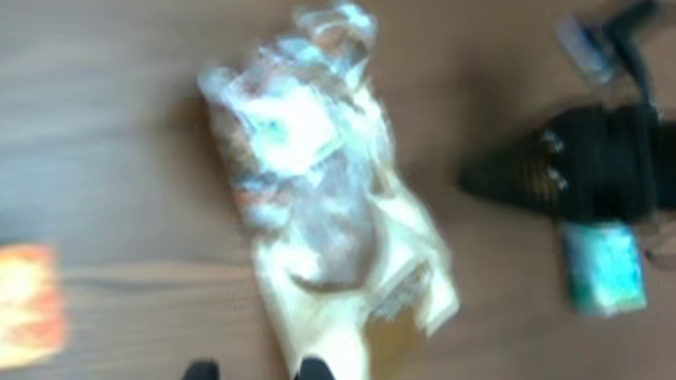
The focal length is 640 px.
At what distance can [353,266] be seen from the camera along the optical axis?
38.9 cm

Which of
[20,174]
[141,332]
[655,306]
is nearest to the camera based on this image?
[20,174]

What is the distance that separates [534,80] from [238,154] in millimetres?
295

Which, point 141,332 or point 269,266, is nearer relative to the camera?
point 141,332

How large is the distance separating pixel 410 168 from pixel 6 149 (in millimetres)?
266

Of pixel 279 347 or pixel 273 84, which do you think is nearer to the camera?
pixel 273 84

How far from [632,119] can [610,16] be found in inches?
2.92

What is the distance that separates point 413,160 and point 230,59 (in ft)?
0.502

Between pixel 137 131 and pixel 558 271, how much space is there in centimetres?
36.1

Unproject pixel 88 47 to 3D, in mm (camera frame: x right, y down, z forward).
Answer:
(-133, -76, 321)

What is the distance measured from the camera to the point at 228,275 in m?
0.363

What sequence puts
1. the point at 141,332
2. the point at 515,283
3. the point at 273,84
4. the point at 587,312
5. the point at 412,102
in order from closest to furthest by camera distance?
the point at 141,332
the point at 273,84
the point at 412,102
the point at 515,283
the point at 587,312

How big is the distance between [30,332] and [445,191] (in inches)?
11.81

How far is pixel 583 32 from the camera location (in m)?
0.409

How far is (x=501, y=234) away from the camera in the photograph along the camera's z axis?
503 millimetres

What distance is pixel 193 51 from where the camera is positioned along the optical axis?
14.15 inches

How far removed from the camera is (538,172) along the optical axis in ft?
1.267

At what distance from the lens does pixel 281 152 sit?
347 mm

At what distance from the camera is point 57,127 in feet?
1.012

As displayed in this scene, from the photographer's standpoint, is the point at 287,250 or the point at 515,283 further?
the point at 515,283

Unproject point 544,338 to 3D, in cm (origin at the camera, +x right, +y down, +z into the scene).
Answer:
(15.5, 11.3, 52.3)

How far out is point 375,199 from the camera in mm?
408

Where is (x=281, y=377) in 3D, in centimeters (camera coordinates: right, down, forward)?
(-3.4, 11.1, 37.9)
